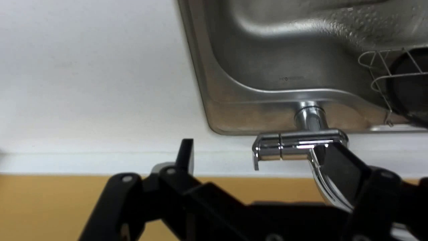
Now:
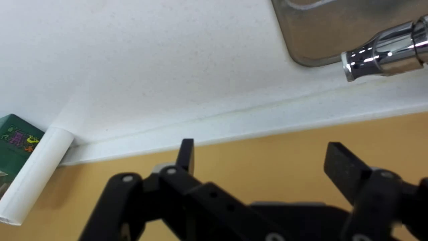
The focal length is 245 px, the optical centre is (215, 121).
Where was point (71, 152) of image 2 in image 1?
out of view
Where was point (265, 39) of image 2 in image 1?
[193, 115]
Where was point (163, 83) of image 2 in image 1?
[105, 123]
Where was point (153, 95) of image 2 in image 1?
[92, 129]
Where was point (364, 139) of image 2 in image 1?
[246, 191]
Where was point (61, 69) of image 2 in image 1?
[1, 93]
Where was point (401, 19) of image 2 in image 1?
[276, 122]
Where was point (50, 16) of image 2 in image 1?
[9, 57]
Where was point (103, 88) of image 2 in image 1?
[42, 115]
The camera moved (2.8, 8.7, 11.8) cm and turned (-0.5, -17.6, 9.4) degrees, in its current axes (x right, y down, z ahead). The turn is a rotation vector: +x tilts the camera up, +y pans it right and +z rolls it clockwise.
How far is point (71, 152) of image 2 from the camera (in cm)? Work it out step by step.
Match in image 1: out of view, so can't triangulate
Estimated depth ≈ 64.7 cm
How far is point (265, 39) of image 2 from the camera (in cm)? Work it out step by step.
Match in image 1: (193, 115)
Lens distortion: small
Corrected for the turn = (193, 115) rotated by (0.5, 17.6, -9.4) degrees = (268, 110)
Disparity in y = 110 - 39 = 71 px
Pixels from centre = 110 - 121 = -11 px
Depth = (focal length × move down - pixels from centre × move ahead) / disparity = (245 × 8.7 - (-11) × 11.8) / 71 = (2131.5 - (-129.8)) / 71 = 2261.3 / 71 = 31.8 cm
